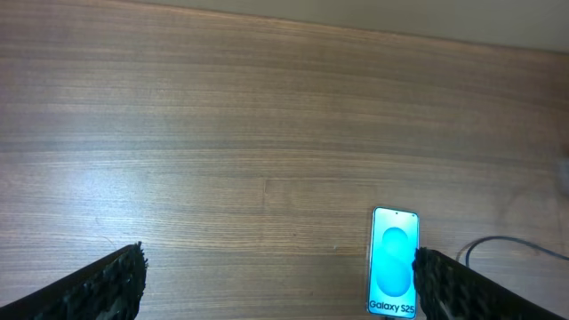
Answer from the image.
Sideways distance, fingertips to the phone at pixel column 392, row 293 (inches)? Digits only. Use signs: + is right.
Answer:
+5.9
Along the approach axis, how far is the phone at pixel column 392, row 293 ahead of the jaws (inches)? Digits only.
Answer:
8.2
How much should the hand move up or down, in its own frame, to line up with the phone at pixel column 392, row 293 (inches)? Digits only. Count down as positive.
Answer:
+10.7
